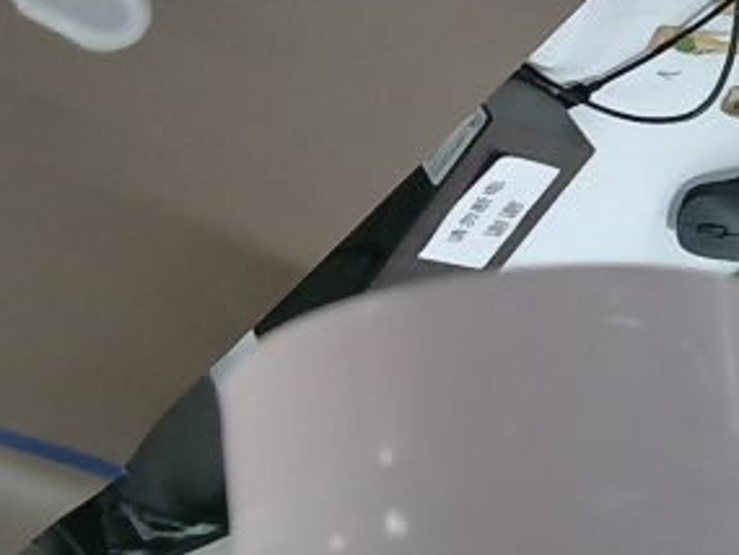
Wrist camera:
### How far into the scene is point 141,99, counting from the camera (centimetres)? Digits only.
47.9

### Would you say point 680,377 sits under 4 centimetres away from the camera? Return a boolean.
false

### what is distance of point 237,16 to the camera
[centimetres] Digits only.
46.5

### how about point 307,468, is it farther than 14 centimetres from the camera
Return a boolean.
false

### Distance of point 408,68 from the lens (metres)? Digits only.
0.513

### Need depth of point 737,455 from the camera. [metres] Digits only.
0.079

